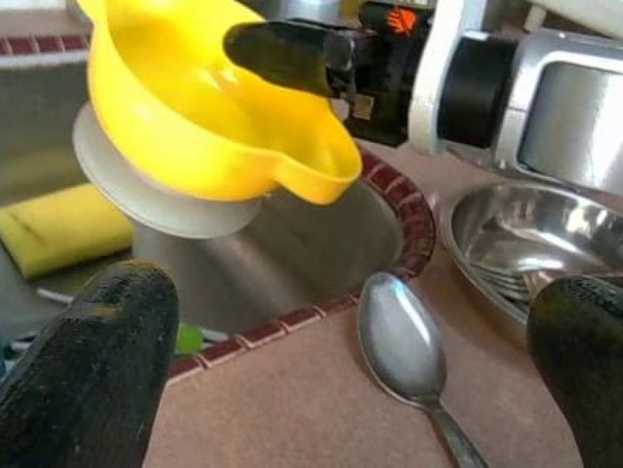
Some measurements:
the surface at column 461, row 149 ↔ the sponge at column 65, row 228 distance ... 0.342 meters
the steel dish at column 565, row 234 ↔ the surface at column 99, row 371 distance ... 0.309 meters
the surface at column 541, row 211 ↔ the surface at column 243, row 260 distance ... 0.258 meters
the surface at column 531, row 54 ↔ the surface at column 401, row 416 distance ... 0.146 meters
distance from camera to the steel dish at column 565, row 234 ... 0.324 meters
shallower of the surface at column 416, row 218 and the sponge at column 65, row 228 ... The surface at column 416, row 218
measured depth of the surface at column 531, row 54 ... 0.216 meters
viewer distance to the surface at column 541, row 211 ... 0.321 meters
